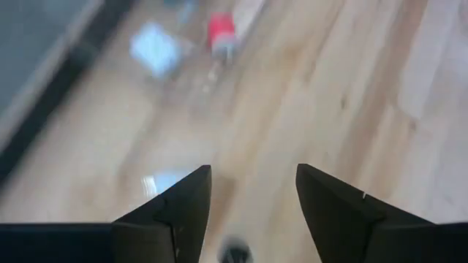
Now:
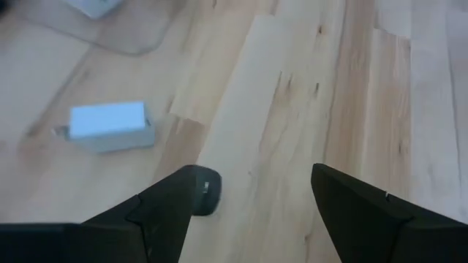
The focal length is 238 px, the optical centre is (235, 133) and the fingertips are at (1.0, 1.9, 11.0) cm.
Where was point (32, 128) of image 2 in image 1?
[120, 173]
